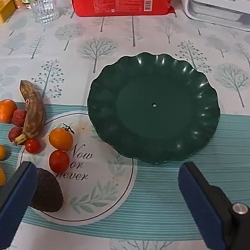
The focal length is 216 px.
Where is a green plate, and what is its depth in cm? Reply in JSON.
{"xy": [153, 110], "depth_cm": 38.8}
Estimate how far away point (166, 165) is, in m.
0.33
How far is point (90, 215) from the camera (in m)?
0.29
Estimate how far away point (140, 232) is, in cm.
27.4
